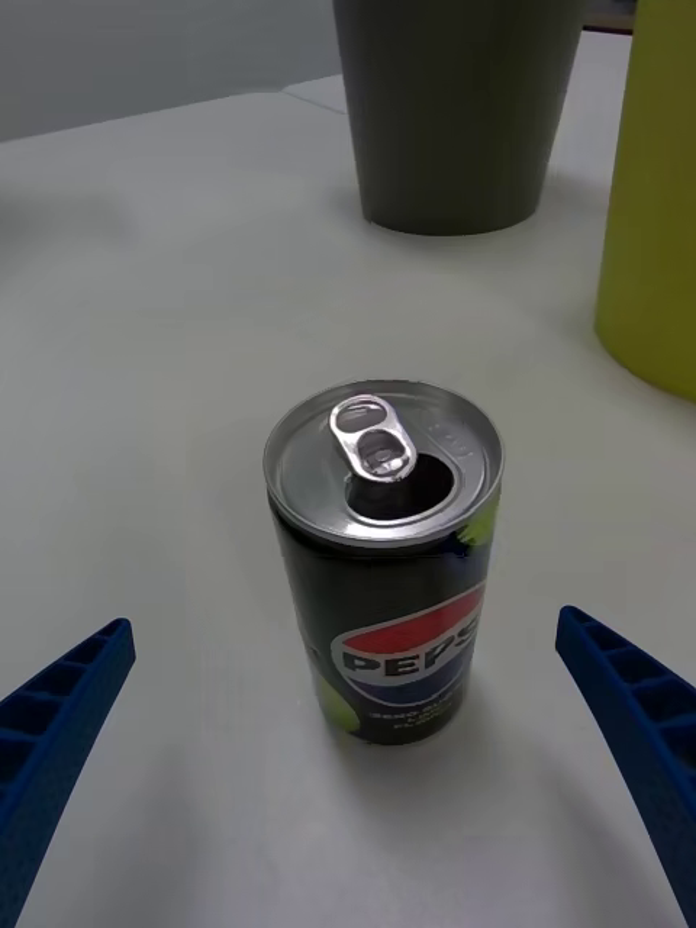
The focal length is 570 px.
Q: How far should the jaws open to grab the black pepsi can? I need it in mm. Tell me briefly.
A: Approximately 46 millimetres.
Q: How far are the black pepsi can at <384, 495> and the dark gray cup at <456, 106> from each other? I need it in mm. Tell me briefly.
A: They're about 377 millimetres apart.
